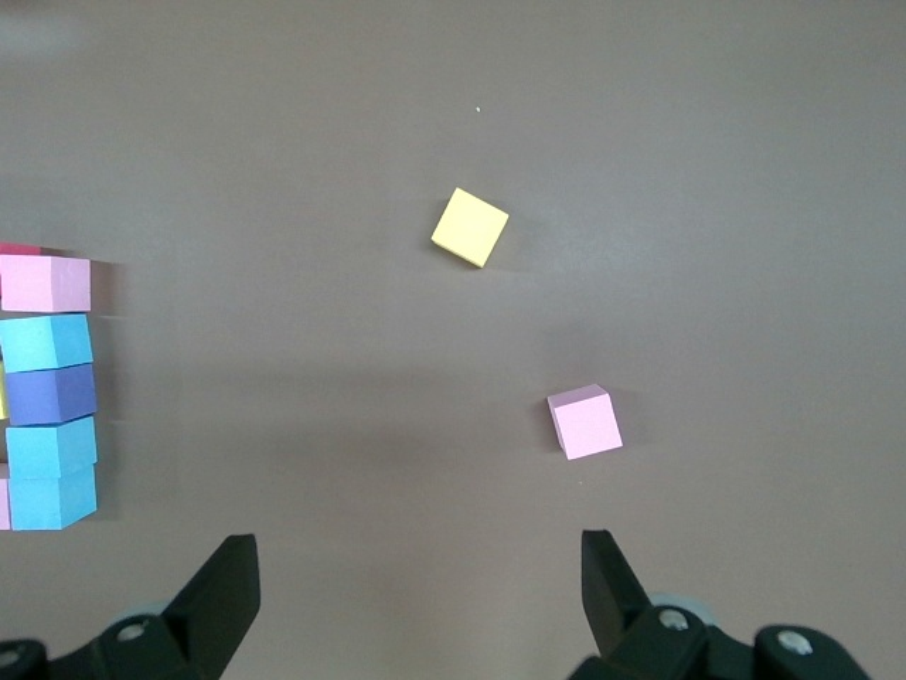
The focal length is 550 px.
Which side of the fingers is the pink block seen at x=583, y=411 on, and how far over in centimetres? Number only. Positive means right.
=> 15.0
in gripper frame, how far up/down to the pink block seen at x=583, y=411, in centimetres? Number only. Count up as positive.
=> -6.2
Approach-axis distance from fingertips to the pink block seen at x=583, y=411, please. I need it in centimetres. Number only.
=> 41.3
